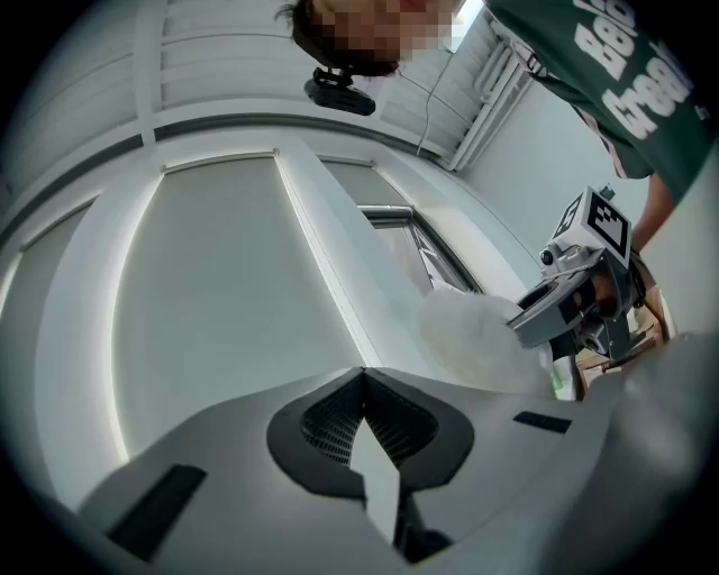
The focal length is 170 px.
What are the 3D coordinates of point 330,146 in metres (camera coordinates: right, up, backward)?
(-0.235, 1.067, -1.047)

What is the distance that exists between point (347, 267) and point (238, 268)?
1.190ft

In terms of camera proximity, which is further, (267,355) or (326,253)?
(326,253)

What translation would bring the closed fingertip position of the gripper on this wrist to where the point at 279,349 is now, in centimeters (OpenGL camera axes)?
(-22.2, -10.7, -28.7)

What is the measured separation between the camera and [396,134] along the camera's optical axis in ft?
4.14

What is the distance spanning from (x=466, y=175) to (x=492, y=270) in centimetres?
206.5

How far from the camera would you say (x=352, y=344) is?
0.47 m

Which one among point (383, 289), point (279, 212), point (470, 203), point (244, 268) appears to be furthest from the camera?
point (470, 203)

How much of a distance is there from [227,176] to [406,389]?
1210 mm

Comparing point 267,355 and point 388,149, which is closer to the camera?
point 267,355

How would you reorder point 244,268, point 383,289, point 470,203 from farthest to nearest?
point 470,203, point 244,268, point 383,289

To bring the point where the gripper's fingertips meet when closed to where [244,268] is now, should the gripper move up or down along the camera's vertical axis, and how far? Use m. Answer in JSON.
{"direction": "up", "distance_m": 0.115}

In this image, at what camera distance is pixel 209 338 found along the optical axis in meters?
0.35

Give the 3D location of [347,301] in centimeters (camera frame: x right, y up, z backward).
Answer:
(-4.0, -3.8, -47.2)

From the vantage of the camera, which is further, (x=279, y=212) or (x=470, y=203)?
(x=470, y=203)

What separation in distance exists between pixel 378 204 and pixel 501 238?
0.88 m

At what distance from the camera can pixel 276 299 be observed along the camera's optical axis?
1.538 feet

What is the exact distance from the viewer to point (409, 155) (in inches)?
56.71

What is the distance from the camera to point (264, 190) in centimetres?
72.2

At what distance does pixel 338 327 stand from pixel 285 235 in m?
0.41

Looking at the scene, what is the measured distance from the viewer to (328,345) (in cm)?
44.4

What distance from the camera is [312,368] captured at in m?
0.40

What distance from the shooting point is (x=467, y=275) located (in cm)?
95.0

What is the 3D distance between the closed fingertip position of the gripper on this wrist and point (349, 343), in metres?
0.37

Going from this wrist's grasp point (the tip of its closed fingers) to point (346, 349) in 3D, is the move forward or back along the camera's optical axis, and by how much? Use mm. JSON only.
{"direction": "forward", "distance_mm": 342}

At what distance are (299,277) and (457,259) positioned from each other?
950mm

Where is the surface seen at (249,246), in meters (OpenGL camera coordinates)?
(-0.401, 0.149, -0.534)
